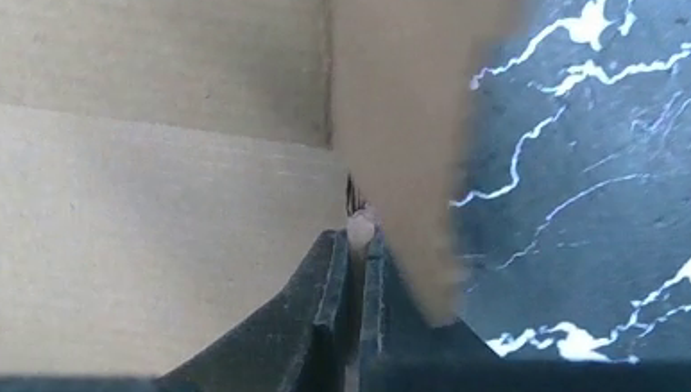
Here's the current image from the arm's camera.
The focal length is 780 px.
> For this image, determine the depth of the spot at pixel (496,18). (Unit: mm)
177
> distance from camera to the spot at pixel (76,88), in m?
0.188
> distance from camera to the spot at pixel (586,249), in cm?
18.9
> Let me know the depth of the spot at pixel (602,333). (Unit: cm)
19.5
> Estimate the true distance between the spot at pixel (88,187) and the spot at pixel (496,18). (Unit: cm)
10.8
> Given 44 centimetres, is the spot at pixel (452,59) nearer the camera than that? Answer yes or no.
Yes
